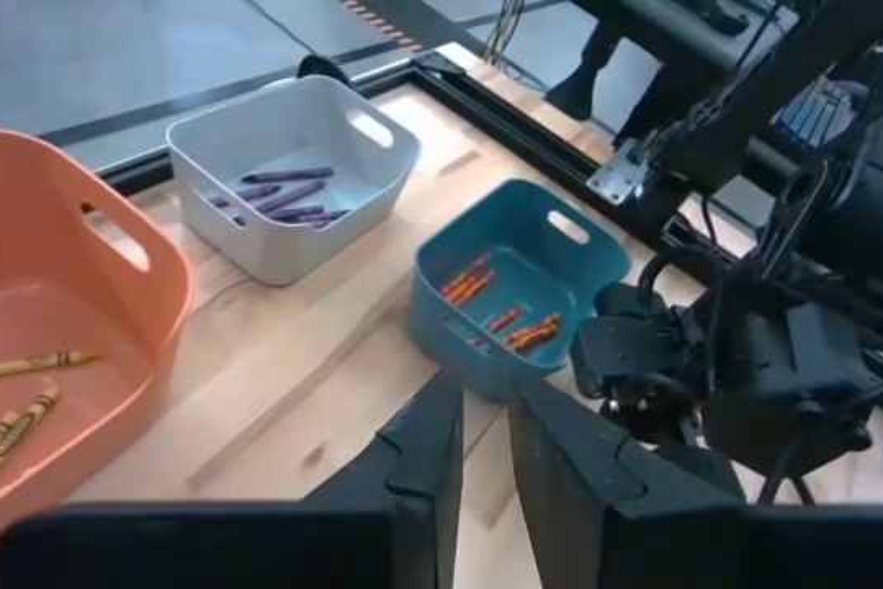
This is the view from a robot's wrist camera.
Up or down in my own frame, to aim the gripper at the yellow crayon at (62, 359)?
down
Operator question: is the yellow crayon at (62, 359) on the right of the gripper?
No
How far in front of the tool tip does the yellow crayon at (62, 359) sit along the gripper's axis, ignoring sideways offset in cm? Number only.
21.2
